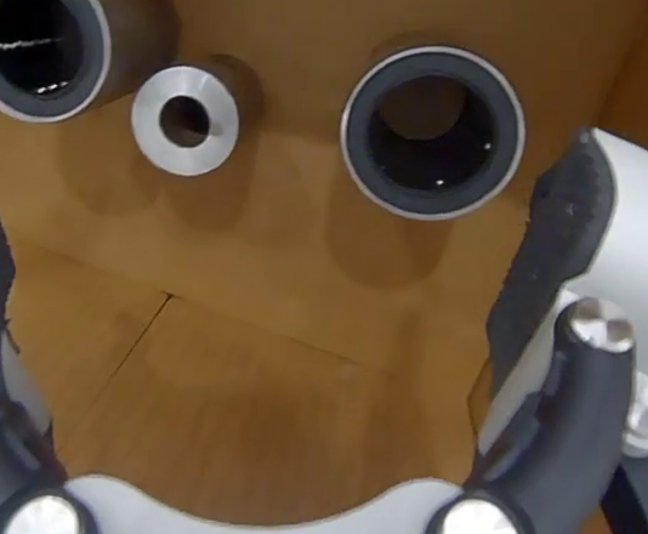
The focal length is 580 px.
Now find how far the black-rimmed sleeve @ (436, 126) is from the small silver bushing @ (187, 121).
9.8 cm.
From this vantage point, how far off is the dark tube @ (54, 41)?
18.7 cm.
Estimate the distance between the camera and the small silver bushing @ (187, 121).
19.8 cm.
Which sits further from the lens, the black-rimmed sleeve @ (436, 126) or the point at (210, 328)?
The point at (210, 328).
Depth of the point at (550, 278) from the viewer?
9.3 cm.
